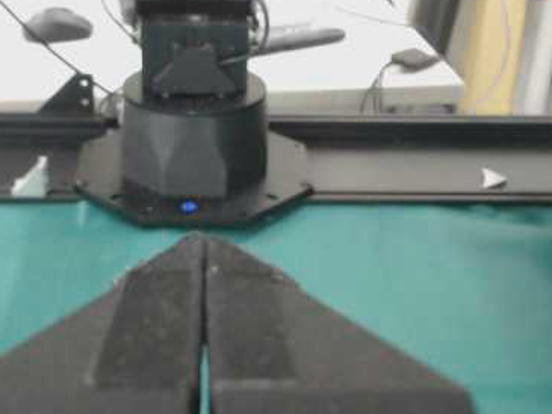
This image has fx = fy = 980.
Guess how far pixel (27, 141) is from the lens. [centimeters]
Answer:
88.9
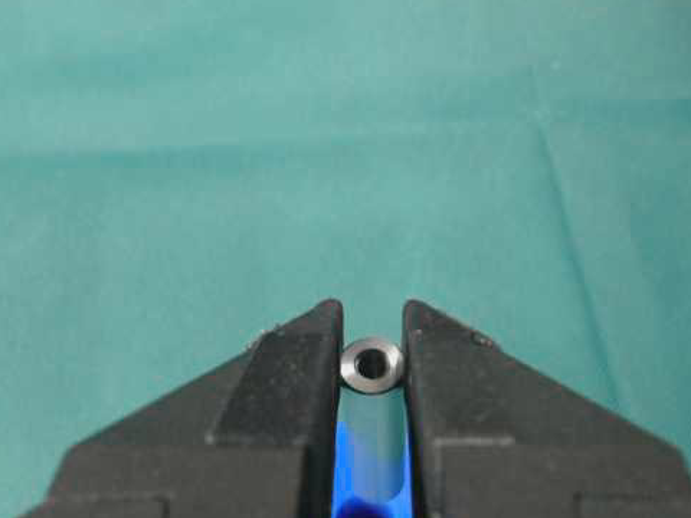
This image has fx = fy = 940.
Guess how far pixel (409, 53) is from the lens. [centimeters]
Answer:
36.3
